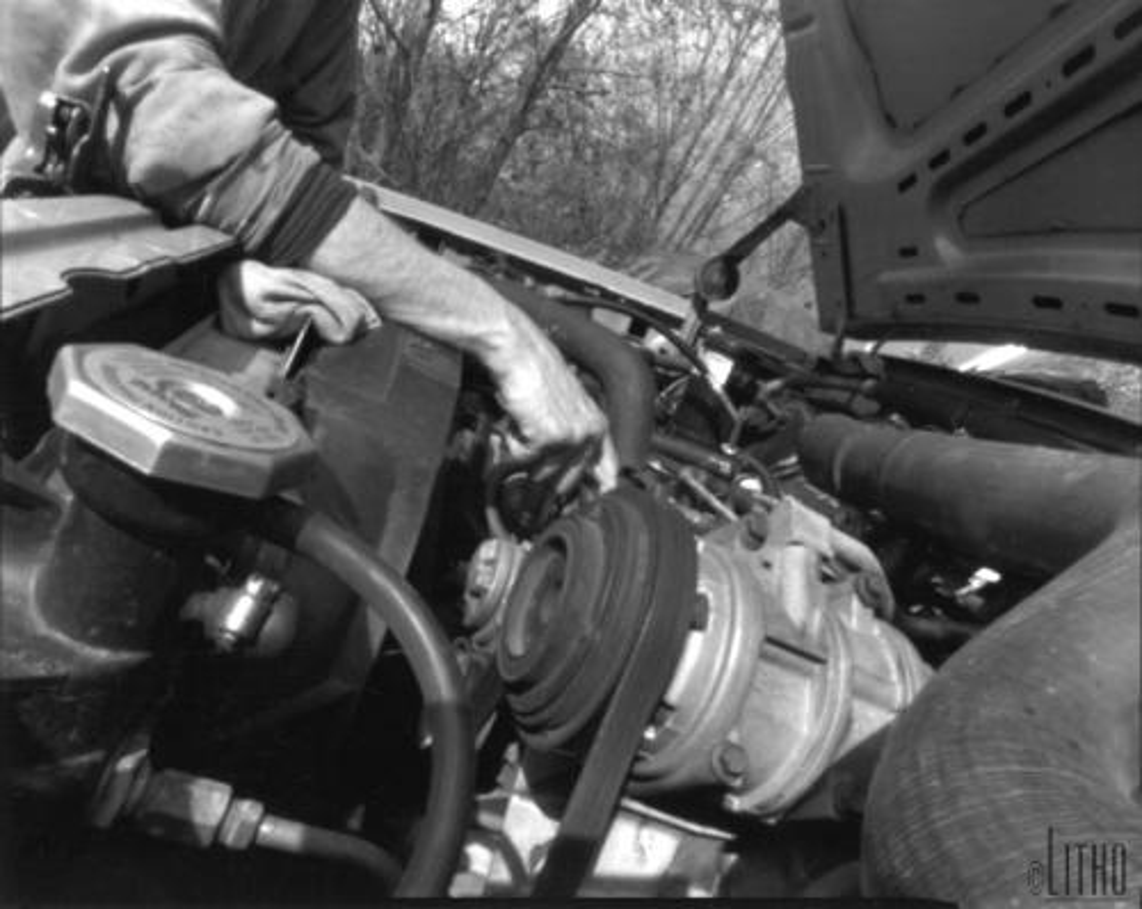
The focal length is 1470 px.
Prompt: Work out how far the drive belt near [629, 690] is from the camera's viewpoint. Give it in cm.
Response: About 61.8 cm.

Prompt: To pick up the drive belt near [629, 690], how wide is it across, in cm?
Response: Roughly 2.0 cm.

